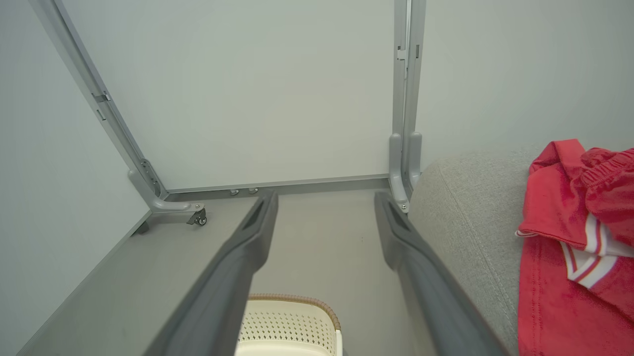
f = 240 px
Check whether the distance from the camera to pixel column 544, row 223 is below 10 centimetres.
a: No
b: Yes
a
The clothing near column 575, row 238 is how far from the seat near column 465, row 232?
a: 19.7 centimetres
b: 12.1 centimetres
b
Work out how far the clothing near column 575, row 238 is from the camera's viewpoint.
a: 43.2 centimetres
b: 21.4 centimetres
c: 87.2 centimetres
b
